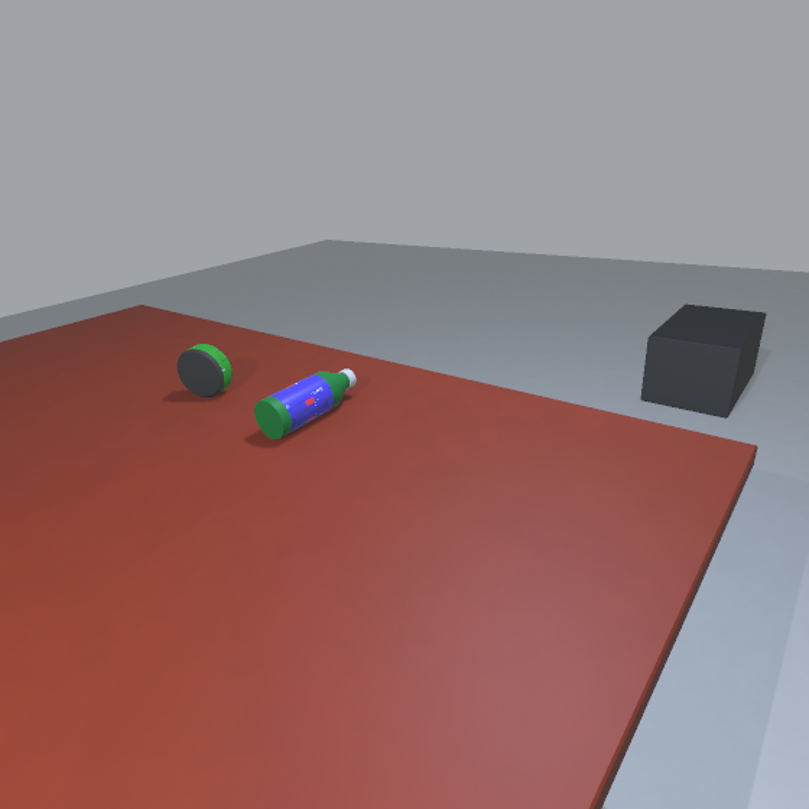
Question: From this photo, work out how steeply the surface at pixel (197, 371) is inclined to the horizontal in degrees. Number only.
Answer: 90

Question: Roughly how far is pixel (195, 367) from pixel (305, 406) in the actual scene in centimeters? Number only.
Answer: 24.1

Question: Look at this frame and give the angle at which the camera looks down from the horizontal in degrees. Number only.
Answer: 25

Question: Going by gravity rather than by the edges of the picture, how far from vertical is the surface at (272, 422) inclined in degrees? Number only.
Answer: 0

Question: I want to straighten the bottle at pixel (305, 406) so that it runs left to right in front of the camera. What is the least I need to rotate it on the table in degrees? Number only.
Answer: 54

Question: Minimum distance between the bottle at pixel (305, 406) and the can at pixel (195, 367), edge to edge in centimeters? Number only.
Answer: 14.3

